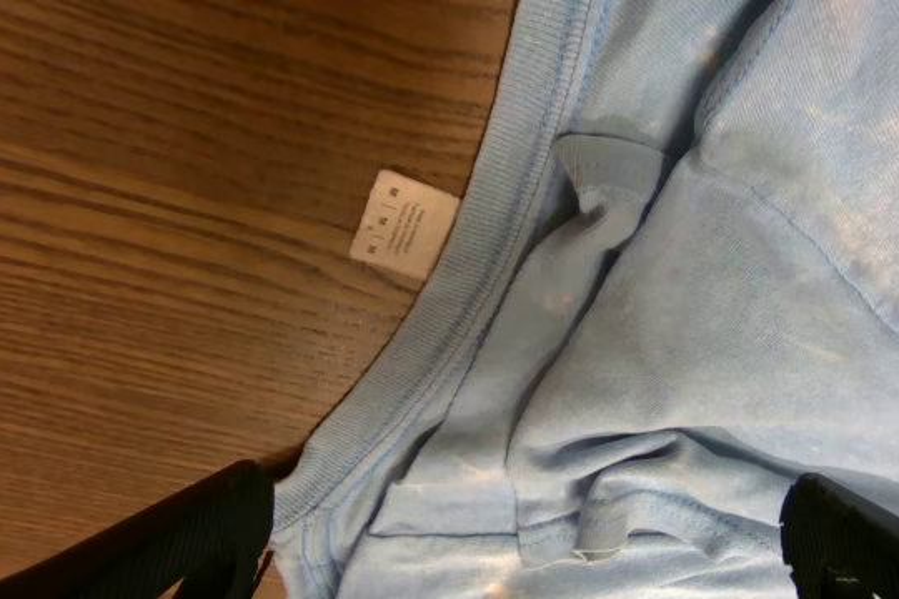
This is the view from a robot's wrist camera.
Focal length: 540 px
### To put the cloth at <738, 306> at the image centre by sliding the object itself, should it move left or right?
Left

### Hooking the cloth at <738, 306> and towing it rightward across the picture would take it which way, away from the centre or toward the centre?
Away from the centre

